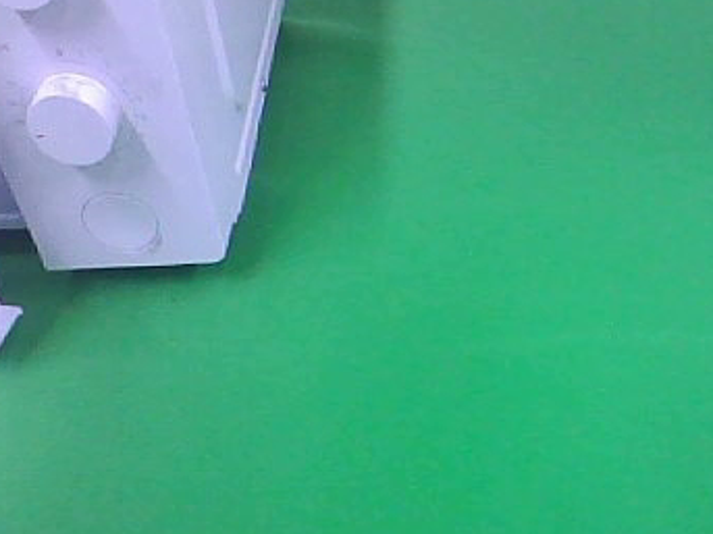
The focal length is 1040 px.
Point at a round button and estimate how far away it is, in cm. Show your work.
Pixel: (75, 115)
Endpoints: (59, 161), (88, 77)
Size in pixels = √((88 − 59)² + (161 − 77)²) = 89 px
Physical size ≈ 3.9 cm
Distance = focal length × physical size / size in pixels = 1040 × 3.9 / 89 = 45.6 cm
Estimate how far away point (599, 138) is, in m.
0.60
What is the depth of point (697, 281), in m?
0.52
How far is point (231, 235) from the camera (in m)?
0.56
